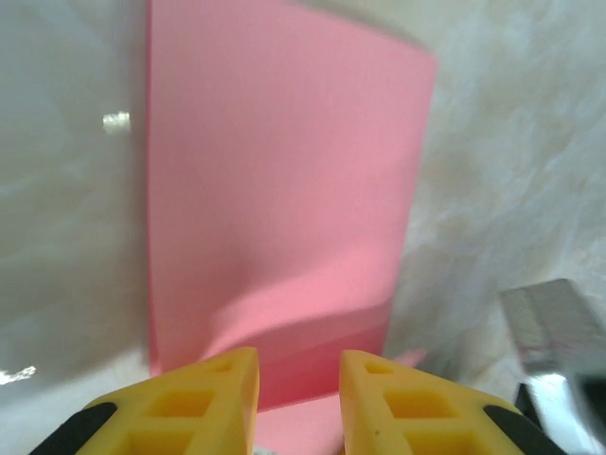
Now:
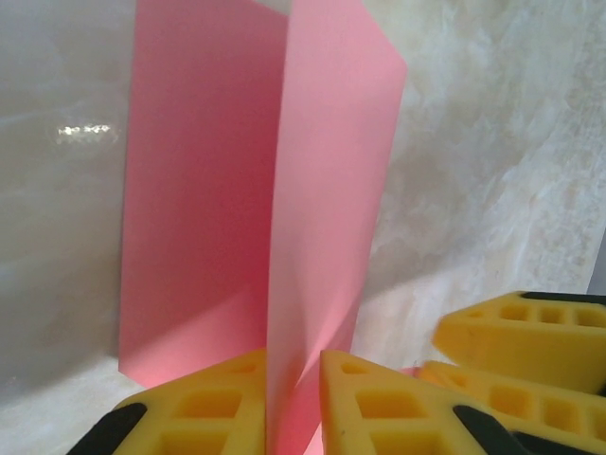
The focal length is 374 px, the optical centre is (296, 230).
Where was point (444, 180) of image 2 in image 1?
[476, 180]
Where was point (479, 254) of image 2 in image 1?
[518, 250]
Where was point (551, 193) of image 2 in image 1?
[605, 176]
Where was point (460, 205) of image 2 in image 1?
[496, 203]
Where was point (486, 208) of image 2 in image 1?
[526, 202]
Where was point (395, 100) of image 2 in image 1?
[417, 106]
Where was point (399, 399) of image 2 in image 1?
on the gripper
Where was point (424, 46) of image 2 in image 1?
[450, 42]
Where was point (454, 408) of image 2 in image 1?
on the gripper
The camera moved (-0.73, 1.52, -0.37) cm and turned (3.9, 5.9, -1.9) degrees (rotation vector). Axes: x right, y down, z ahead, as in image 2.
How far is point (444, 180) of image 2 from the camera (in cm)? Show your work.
Match in image 1: (476, 180)
Lens distortion: small
With the camera's turn undone = (476, 180) rotated by (-3.9, -5.9, 1.9) degrees = (431, 212)
Disparity in y = 212 − 180 = 32 px
Pixels from centre = 212 − 230 = -18 px
Depth = (focal length × move down − pixels from centre × move ahead) ÷ disparity = (374 × 1.52 − (-18) × (-0.37)) ÷ 32 = (568.48 − 6.66) ÷ 32 = 561.82 ÷ 32 = 17.6 cm
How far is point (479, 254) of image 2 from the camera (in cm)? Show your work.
Match in image 1: (518, 250)
Lens distortion: small
With the camera's turn undone = (518, 250) rotated by (-3.9, -5.9, 1.9) degrees = (469, 280)
Disparity in y = 280 − 254 = 26 px
Pixels from centre = 280 − 230 = 50 px
Depth = (focal length × move down − pixels from centre × move ahead) ÷ disparity = (374 × 1.52 − 50 × (-0.37)) ÷ 26 = (568.48 − (-18.5)) ÷ 26 = 586.98 ÷ 26 = 22.6 cm
